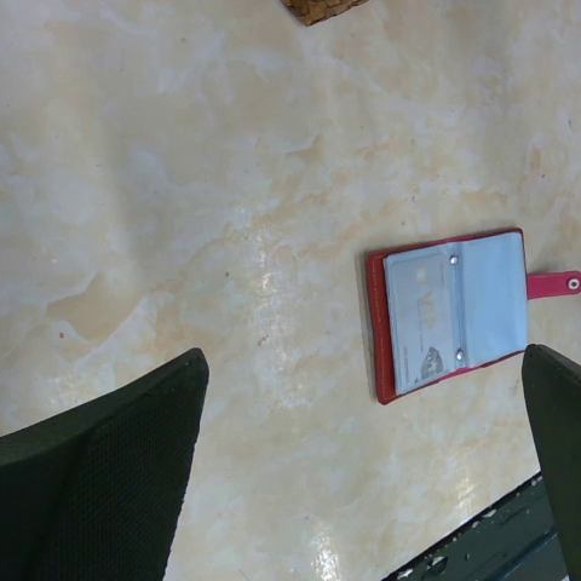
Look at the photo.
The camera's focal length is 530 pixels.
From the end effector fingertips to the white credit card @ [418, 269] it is 21.6cm.
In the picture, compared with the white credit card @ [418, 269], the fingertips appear lower.
